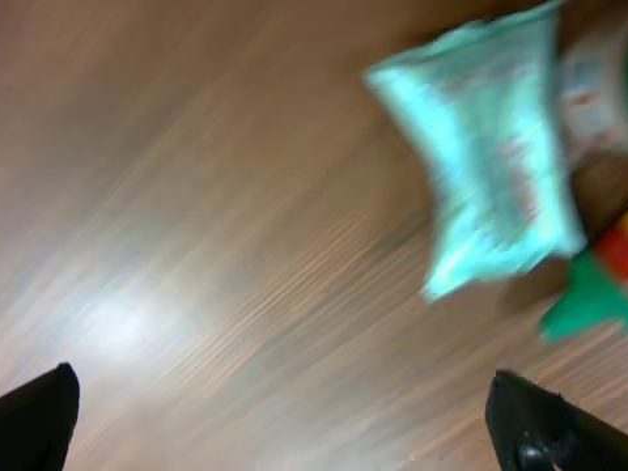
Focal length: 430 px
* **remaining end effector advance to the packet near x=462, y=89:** 13 cm.
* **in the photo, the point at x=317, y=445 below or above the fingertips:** Below.
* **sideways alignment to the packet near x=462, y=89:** 8 cm to the right.
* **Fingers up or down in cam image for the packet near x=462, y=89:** Up.
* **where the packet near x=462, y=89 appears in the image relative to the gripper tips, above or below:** Above.
